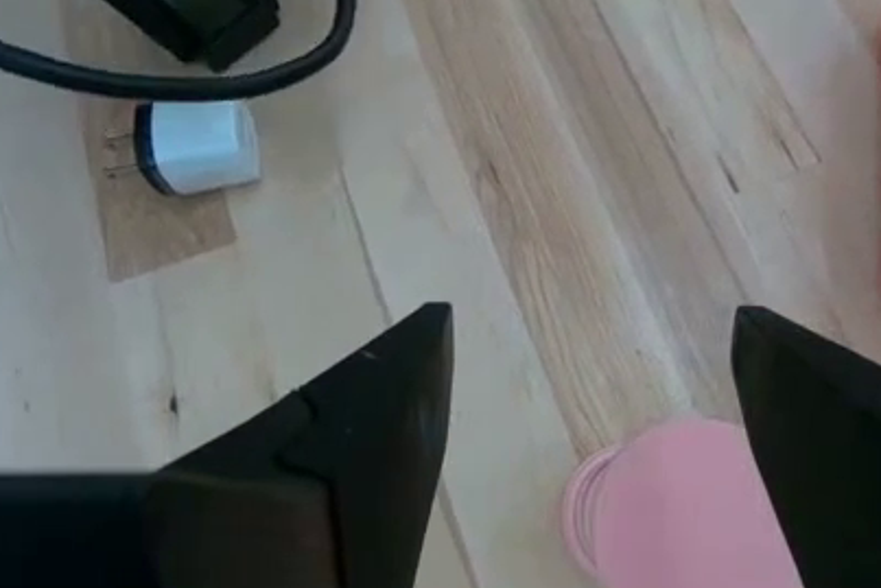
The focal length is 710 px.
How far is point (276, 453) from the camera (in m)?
0.06
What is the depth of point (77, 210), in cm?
26.1
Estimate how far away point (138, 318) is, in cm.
24.8
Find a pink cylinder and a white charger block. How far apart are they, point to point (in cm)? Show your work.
Pink cylinder: at (674, 538), depth ≈ 13.7 cm
White charger block: at (193, 136), depth ≈ 24.2 cm
Gap across the image ≈ 16.9 cm
Depth gap = 24.2 - 13.7 = 10.5 cm
Total distance = √(gap across the image² + depth gap²) = √(16.9² + 10.5²) = 19.9 cm
